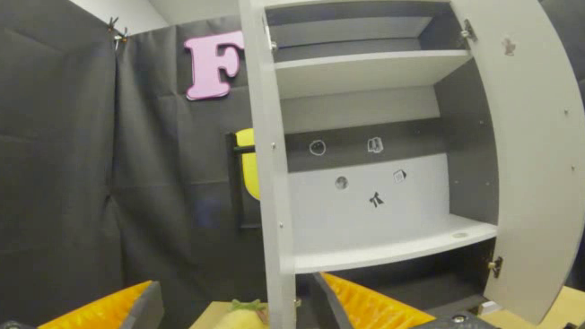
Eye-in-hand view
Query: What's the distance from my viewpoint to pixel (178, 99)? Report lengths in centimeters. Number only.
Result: 104.2
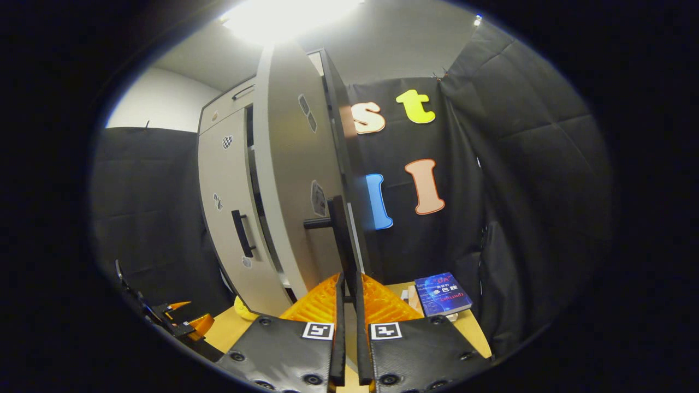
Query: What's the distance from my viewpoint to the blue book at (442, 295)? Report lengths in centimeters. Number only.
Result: 24.0
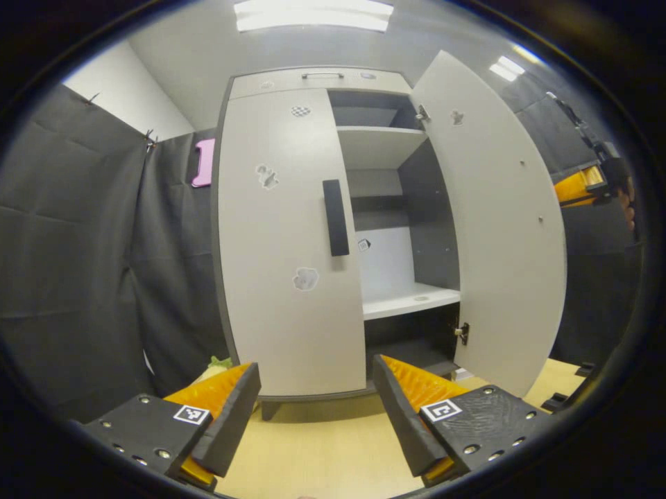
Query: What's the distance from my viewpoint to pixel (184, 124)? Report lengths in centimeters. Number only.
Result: 164.5
